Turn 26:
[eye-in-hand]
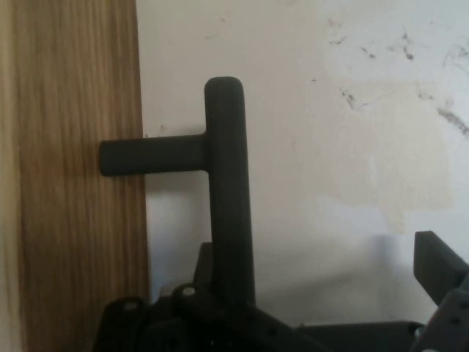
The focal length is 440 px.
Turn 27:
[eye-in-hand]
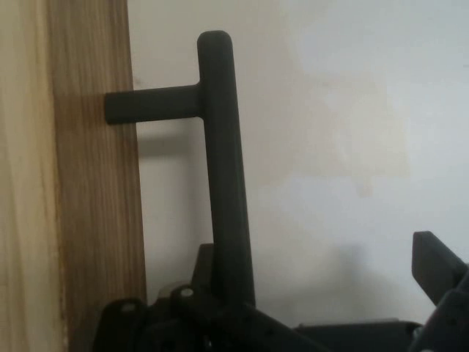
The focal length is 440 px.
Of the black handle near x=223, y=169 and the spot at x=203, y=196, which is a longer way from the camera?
Comparing the black handle near x=223, y=169 with the spot at x=203, y=196, the object at greater depth is the spot at x=203, y=196.
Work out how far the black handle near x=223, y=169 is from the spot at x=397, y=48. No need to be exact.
The straight-line distance between the black handle near x=223, y=169 and the spot at x=397, y=48 is 15 centimetres.
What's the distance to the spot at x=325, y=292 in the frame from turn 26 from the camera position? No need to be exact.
The spot at x=325, y=292 in the frame from turn 26 sits 22 centimetres from the camera.
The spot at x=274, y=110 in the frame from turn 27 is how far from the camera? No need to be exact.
Relative to the camera, the spot at x=274, y=110 in the frame from turn 27 sits at a depth of 25 centimetres.
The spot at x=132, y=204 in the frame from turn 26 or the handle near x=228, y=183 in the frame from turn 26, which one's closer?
When the handle near x=228, y=183 in the frame from turn 26 and the spot at x=132, y=204 in the frame from turn 26 are compared by distance to the camera, the closer is the handle near x=228, y=183 in the frame from turn 26.
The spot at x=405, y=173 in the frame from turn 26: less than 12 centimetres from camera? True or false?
false
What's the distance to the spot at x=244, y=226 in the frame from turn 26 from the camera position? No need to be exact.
Relative to the camera, the spot at x=244, y=226 in the frame from turn 26 sits at a depth of 16 centimetres.
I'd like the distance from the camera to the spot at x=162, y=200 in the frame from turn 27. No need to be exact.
The spot at x=162, y=200 in the frame from turn 27 sits 25 centimetres from the camera.
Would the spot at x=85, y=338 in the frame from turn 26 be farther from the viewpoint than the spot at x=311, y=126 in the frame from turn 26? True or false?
false
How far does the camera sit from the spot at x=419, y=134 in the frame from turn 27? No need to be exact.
The distance from the camera to the spot at x=419, y=134 in the frame from turn 27 is 25 centimetres.
